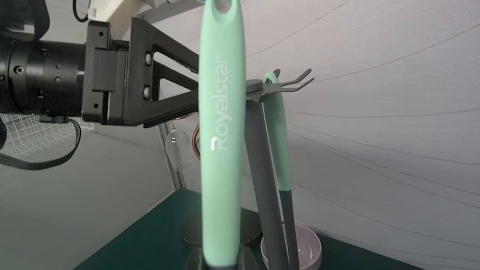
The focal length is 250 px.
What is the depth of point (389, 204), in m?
0.497
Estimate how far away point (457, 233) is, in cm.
43.2
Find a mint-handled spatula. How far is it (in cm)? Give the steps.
Pixel: (222, 74)
Edges: (201, 164), (241, 164)
Size in the image = 241 - 201 = 40 px
True size ~ 1.1 cm
Distance = focal length * true size / size in the image = 250 * 1.1 / 40 = 6.9 cm
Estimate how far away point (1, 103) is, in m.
0.185
